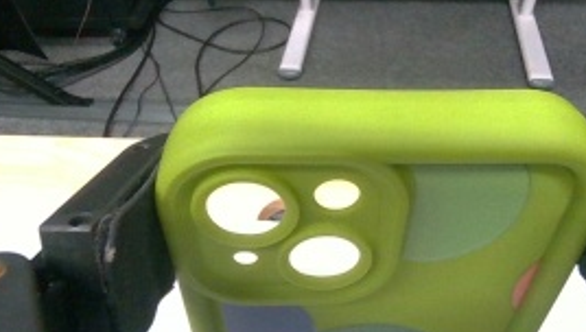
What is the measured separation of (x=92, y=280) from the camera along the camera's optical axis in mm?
68

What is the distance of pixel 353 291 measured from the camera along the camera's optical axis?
0.279ft

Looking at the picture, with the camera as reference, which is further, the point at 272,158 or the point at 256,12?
the point at 256,12

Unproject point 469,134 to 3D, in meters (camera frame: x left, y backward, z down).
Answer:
(-0.026, -0.068, -0.005)

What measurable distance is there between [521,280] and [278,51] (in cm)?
156.6

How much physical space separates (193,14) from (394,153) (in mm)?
1856

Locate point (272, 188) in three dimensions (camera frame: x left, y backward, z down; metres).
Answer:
(0.003, -0.073, 0.003)

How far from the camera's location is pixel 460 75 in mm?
1445

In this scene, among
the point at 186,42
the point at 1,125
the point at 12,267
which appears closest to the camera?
the point at 12,267

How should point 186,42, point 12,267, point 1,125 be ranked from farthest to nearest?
point 186,42 > point 1,125 > point 12,267

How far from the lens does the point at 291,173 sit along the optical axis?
7.3 centimetres

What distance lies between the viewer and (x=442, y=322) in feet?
0.307

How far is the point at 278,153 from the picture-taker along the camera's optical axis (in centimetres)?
6.9

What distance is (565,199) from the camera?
0.074 metres

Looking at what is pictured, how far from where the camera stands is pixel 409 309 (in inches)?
3.59

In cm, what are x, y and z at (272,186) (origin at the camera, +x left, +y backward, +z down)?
(0.3, -7.3, 0.3)

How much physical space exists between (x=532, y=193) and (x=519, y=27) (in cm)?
166.6

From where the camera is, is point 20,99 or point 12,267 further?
point 20,99

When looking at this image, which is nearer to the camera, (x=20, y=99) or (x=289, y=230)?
(x=289, y=230)

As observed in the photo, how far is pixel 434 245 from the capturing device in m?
0.081

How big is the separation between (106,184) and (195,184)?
0.015 m

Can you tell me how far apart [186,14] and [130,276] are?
73.13 inches
